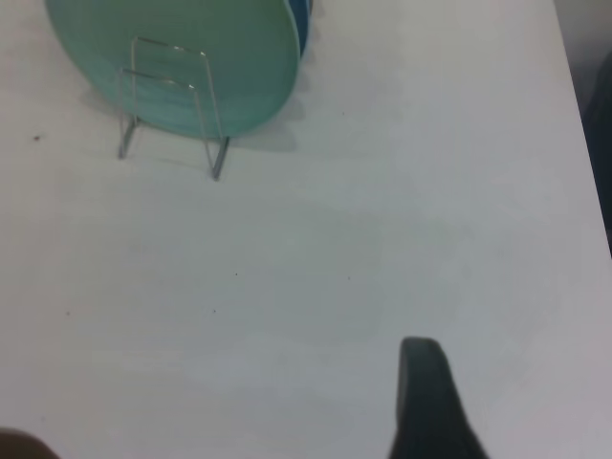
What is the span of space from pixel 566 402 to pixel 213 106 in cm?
37.7

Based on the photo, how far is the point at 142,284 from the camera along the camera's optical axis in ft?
1.499

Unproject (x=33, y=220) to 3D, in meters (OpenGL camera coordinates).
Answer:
(-0.217, 0.011, -0.477)

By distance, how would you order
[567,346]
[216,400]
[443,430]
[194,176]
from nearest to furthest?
[443,430] < [216,400] < [567,346] < [194,176]

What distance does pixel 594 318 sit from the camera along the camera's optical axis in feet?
1.582

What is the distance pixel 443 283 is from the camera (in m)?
0.485

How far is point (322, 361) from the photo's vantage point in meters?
0.438

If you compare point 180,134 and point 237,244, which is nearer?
point 237,244

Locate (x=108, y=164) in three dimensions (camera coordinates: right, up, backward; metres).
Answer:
(-0.169, 0.061, -0.512)

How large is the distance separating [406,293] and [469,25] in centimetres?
35.5

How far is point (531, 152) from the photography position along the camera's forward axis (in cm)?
57.2

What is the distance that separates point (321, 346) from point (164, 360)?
0.117 meters

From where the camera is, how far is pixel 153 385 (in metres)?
0.417

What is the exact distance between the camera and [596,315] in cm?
48.5

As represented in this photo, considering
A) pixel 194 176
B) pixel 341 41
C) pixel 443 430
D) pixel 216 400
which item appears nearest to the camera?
pixel 443 430

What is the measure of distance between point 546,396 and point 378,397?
0.129m

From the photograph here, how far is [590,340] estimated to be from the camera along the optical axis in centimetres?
47.1

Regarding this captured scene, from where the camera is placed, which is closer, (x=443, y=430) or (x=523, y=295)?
(x=443, y=430)

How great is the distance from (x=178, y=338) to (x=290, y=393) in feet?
0.306

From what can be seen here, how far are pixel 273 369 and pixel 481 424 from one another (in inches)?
6.17

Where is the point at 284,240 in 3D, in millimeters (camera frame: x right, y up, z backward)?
(-14, -5, -491)

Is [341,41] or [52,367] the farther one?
[341,41]

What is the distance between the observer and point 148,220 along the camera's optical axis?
19.20 inches
